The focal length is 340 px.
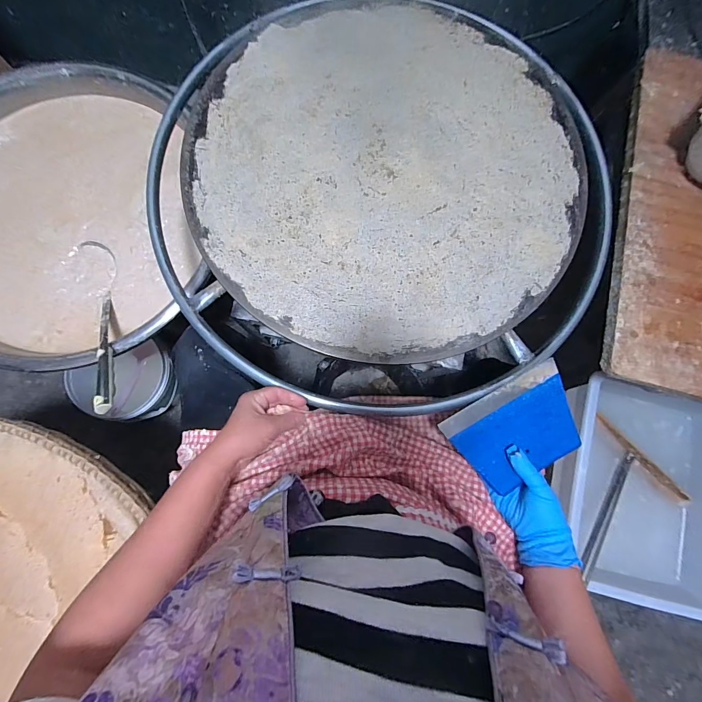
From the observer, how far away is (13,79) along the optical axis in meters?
0.615

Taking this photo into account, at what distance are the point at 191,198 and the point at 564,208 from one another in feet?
1.746

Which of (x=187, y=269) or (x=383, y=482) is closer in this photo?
(x=383, y=482)

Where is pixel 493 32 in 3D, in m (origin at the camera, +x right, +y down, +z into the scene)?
(0.227, -0.514, 0.538)

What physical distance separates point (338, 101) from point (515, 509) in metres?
0.627

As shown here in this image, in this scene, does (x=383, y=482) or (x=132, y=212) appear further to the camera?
(x=132, y=212)

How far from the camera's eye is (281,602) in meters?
0.212

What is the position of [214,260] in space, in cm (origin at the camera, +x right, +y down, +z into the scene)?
(-18.5, -12.4, 45.2)

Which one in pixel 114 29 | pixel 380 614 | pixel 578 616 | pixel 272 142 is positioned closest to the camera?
pixel 380 614

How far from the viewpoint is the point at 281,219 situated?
1.532ft

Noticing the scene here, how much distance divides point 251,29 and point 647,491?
108.0cm

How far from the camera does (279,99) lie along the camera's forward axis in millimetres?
489

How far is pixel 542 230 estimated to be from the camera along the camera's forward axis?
1.611ft

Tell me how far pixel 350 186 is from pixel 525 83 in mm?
328

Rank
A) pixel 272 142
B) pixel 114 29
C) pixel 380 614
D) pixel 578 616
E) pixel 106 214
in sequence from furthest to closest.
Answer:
pixel 114 29, pixel 106 214, pixel 272 142, pixel 578 616, pixel 380 614

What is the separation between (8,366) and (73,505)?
0.261 metres

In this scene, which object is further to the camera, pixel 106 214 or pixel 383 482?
pixel 106 214

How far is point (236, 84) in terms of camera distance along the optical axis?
1.599 feet

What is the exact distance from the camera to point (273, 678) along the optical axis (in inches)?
7.10

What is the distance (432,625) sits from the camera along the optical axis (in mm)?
225

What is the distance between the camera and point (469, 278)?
1.554 feet

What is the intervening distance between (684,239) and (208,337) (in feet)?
2.388

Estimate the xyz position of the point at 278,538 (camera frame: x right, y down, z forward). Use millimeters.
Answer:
(-53, 134, 252)
